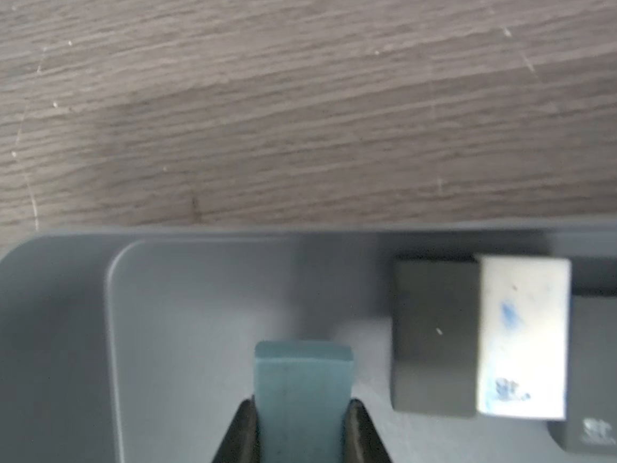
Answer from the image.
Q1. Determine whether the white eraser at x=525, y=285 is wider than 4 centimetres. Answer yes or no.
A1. No.

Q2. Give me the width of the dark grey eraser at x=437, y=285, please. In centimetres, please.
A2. It's about 2.5 centimetres across.

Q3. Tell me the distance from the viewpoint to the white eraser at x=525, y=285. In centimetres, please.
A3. Depth: 10.6 centimetres.

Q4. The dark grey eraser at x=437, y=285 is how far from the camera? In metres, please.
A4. 0.110 metres or so.

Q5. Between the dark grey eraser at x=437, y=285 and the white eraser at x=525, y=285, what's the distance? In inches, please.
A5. Straight line: 1.0 inches.

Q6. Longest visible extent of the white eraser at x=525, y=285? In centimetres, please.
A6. It's about 4.6 centimetres long.

